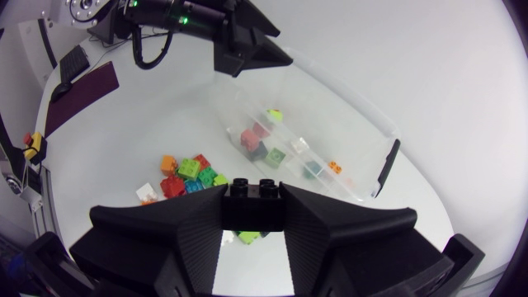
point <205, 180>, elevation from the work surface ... 20 mm
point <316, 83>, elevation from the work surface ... 144 mm
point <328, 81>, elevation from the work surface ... 162 mm
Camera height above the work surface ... 336 mm
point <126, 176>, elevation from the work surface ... 0 mm
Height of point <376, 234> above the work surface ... 294 mm
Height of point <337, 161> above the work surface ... 24 mm
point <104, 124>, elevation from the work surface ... 0 mm
